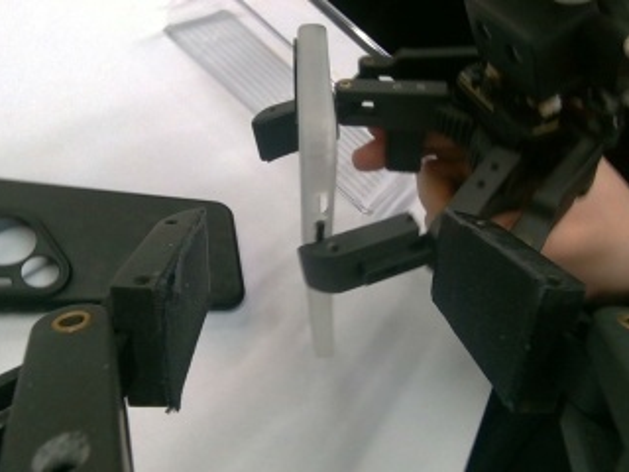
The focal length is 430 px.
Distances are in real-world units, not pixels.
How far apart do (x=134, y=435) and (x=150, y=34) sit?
1.057ft

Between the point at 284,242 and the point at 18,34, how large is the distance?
0.25m

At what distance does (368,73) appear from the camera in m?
0.22

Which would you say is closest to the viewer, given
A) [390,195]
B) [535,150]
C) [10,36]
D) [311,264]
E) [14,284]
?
[311,264]

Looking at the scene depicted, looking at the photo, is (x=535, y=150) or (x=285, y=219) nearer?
(x=535, y=150)

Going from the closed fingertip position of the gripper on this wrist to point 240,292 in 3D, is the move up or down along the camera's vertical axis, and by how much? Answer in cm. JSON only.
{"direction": "down", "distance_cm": 2.7}

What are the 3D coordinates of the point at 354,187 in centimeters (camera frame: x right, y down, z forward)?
(3.4, -4.2, 37.8)

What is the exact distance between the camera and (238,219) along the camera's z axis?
30.1cm

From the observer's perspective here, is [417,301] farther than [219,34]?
No

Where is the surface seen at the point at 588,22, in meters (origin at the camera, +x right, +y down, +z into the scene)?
(0.089, -0.070, 0.146)

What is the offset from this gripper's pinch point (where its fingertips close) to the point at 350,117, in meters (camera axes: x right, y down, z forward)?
(0.017, -0.064, 0.092)

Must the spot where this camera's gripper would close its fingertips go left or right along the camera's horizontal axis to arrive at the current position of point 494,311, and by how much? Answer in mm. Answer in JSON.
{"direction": "right", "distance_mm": 34}

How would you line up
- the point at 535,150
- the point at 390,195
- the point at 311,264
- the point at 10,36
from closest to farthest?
the point at 311,264, the point at 535,150, the point at 10,36, the point at 390,195

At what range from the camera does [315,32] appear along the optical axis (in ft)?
0.52

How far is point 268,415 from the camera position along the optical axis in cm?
23.9

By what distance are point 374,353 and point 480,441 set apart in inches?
3.77

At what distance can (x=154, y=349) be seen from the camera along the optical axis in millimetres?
72

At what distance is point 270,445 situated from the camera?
0.757ft

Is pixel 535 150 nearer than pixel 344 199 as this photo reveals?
Yes

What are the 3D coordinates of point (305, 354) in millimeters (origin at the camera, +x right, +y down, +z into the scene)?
(-6, 75, 271)

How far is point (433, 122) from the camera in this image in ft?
0.65

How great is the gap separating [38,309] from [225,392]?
0.352 feet

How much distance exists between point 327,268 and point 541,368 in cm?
7.9

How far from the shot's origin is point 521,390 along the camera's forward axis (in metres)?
0.08

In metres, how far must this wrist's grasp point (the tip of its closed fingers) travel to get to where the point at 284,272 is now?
0.18

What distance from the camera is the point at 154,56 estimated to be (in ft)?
1.15

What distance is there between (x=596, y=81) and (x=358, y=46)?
40.7 cm
